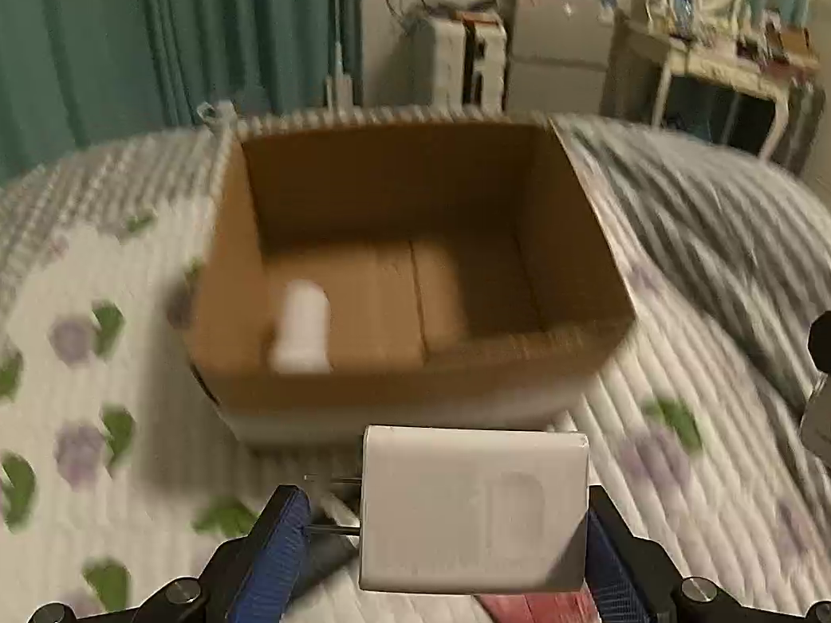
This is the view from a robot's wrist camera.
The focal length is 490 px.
Left/right direction to push the small white tube at (x=301, y=330) to the white flat charger at (x=473, y=511): right.
In this shot, the vertical image direction of the white flat charger at (x=473, y=511) with respect to the small white tube at (x=301, y=330) is down.
the small white tube at (x=301, y=330) is the destination; in depth from the camera, the white flat charger at (x=473, y=511) goes farther
